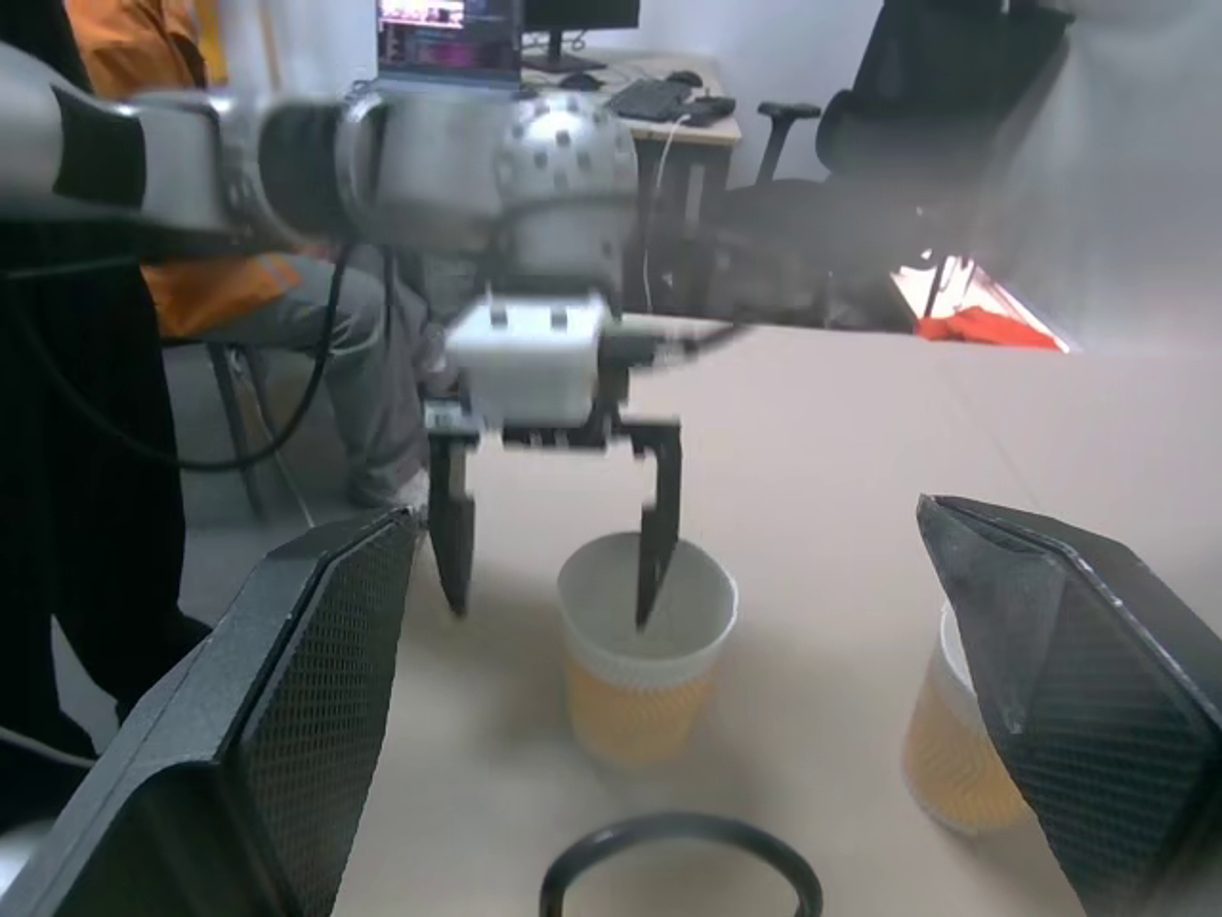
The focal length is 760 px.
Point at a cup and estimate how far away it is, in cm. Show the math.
Pixel: (638, 682)
Edge pixels: (566, 650), (720, 650)
Size in the image = 720 − 566 = 154 px
Real size ≈ 6.1 cm
Depth = focal length × real size ÷ size in the image = 760 × 6.1 ÷ 154 = 30.1 cm
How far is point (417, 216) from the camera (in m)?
0.296
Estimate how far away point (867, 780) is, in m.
0.330
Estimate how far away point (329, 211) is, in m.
0.318
